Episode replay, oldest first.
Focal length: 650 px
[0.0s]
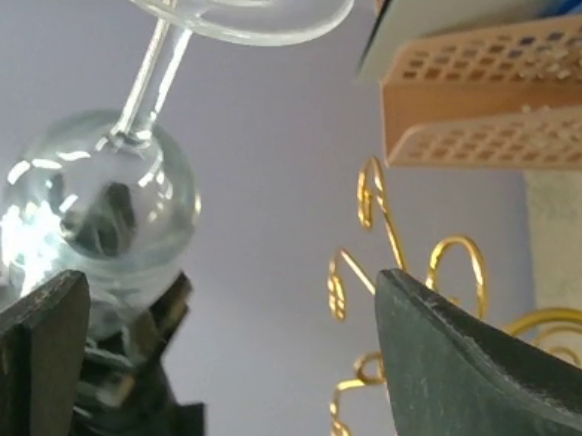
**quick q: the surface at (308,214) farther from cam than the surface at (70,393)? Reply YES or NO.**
YES

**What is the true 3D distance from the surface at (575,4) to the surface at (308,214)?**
47.7cm

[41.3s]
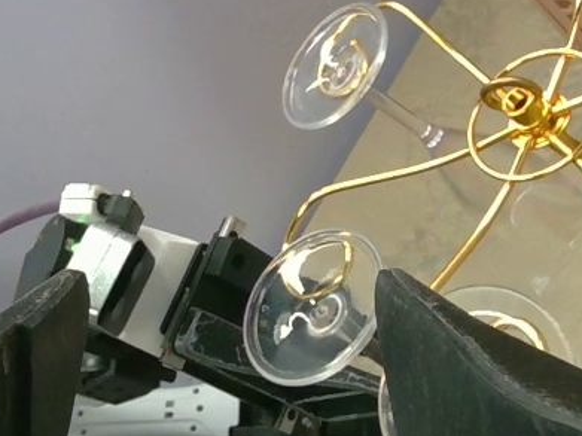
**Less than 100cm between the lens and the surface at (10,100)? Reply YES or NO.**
YES

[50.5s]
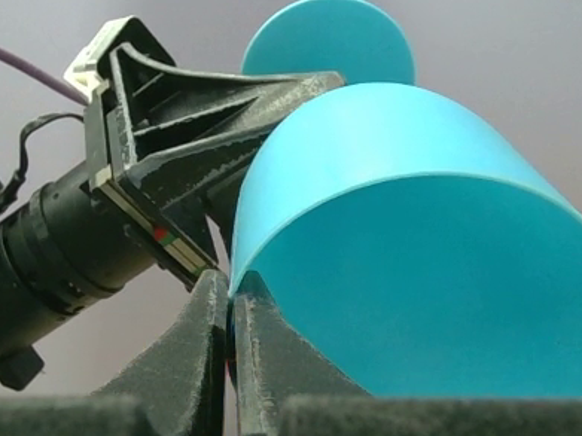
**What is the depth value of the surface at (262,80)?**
24.2cm

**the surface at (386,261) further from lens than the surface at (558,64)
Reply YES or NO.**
NO

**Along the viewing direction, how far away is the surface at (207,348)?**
9.5cm

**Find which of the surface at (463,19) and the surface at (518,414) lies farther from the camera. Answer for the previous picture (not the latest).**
the surface at (463,19)

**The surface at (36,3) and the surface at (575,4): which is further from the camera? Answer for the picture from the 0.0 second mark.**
the surface at (36,3)

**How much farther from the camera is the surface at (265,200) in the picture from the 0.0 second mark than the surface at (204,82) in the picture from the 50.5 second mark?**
66.3cm

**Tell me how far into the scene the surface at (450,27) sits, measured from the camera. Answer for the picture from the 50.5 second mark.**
80.7cm

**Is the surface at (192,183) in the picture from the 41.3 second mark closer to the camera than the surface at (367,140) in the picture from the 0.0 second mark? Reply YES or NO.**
YES

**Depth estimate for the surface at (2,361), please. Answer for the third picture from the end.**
9.1cm

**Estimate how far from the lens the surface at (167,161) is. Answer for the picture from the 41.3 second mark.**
77.6cm

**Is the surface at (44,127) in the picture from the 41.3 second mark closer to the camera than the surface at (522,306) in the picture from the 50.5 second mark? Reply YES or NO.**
NO

